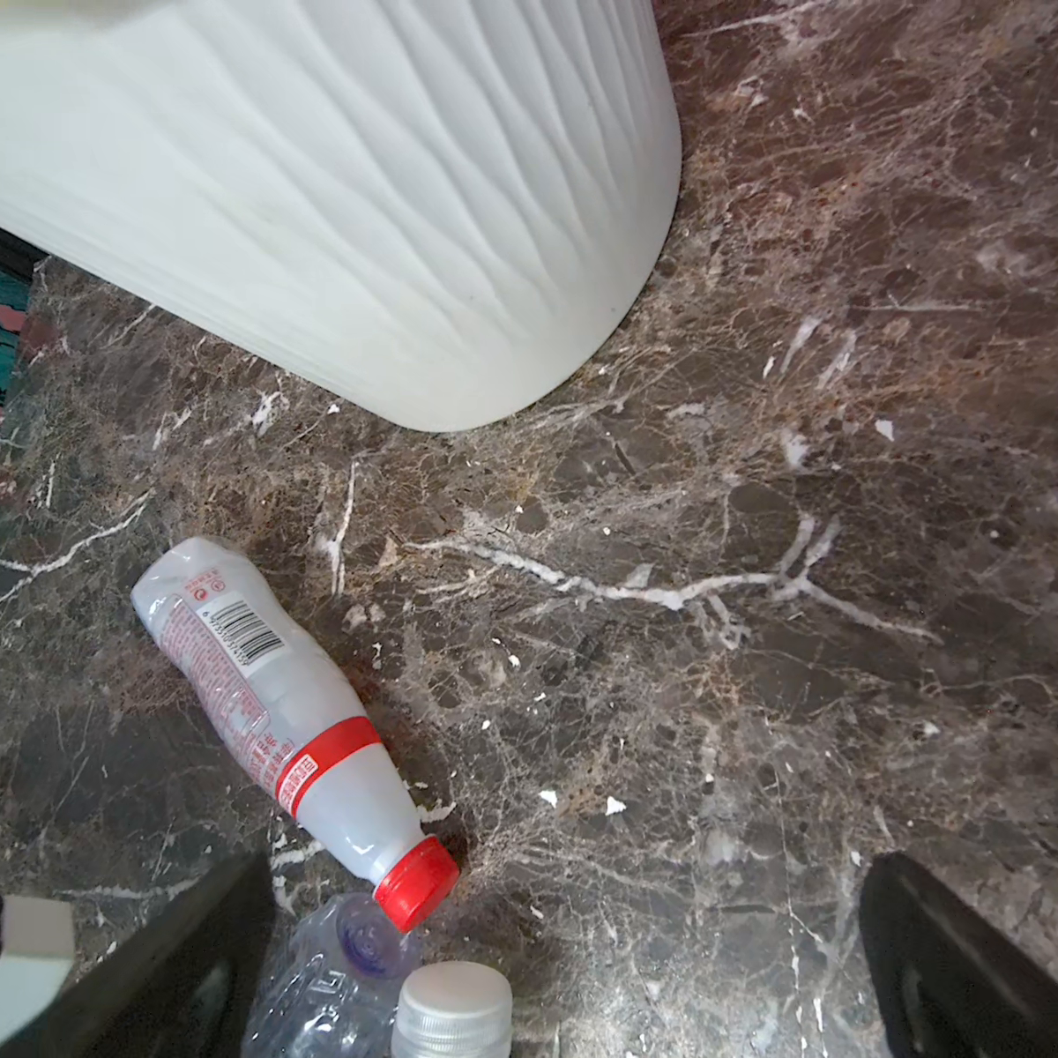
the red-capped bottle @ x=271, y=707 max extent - 20.2 centimeters.
